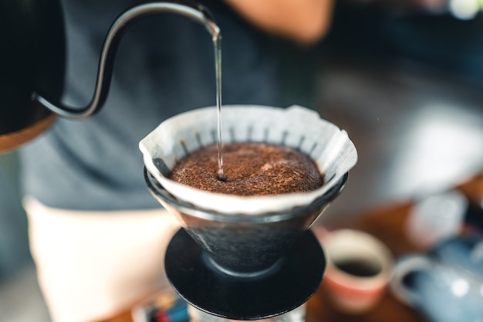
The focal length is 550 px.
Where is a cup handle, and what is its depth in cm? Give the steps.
Pixel: (403, 272)
Opposite edges: (398, 299), (417, 255)
Apparent size = sqrt((417 - 398)^2 + (299 - 255)^2) = 48 px
Real size ≈ 4.5 cm
Depth = focal length * real size / apparent size = 550 * 4.5 / 48 = 51.6 cm
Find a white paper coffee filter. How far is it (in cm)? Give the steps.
Pixel: (248, 130)
Opposite edges: (141, 151), (354, 150)
Apparent size = sqrt((354 - 141)^2 + (151 - 150)^2) = 213 px
Real size ≈ 12.3 cm
Depth = focal length * real size / apparent size = 550 * 12.3 / 213 = 31.8 cm
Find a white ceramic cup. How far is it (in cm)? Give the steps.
Pixel: (355, 269)
Opposite edges: (348, 229), (362, 313)
Apparent size = sqrt((362 - 348)^2 + (313 - 229)^2) = 85 px
Real size ≈ 8.0 cm
Depth = focal length * real size / apparent size = 550 * 8.0 / 85 = 51.8 cm
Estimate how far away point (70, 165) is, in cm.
59.2
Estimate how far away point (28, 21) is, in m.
0.315
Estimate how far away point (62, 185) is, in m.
0.603
